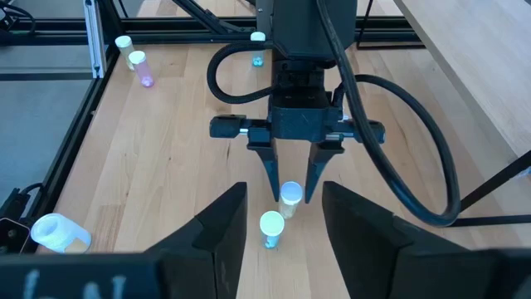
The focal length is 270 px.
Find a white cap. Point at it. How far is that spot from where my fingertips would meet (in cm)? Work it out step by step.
Where the fingertips would meet: at (291, 192), depth ≈ 10.9 cm
White cap: at (271, 219), depth ≈ 29.5 cm
Forward = object depth - fingertip depth = 29.5 - 10.9 = 18.6 cm
Right of the fingertips ≈ -0.3 cm
Down from the fingertips ≈ 6.2 cm
Distance = √(forward² + right² + down²) = √(18.6² + (-0.3)² + 6.2²) = 19.6 cm
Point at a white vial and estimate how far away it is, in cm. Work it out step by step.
Location: (58, 232)
Opposite edges: (35, 222), (87, 248)
Size in the image = √((87 - 35)² + (248 - 222)²) = 58 px
True size ≈ 6.7 cm
Depth = focal length × true size / size in the image = 270 × 6.7 / 58 = 31.2 cm
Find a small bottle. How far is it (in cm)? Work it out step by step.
Location: (137, 56)
Opposite edges: (134, 51), (151, 86)
Size in the image = √((151 - 134)² + (86 - 51)²) = 39 px
True size ≈ 6.6 cm
Depth = focal length × true size / size in the image = 270 × 6.6 / 39 = 45.7 cm
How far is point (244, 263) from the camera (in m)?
0.32
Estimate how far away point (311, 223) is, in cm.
35.4
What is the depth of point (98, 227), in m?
0.35
